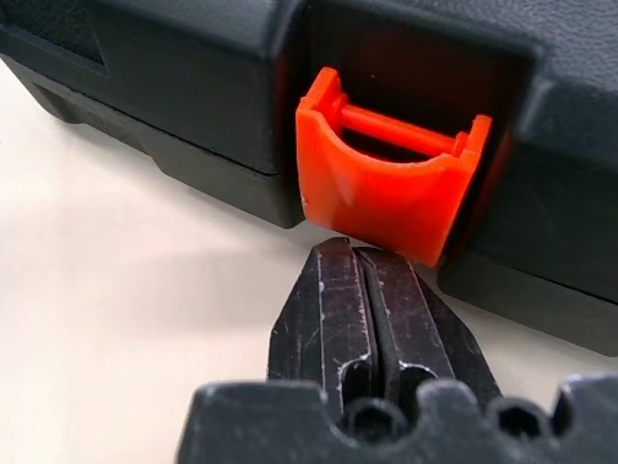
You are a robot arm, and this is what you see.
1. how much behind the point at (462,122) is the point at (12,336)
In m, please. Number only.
0.038
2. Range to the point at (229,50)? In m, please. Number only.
0.067
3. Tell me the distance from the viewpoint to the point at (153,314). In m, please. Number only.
0.107
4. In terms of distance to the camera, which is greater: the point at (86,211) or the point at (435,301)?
point at (86,211)
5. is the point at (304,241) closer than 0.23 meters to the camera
yes
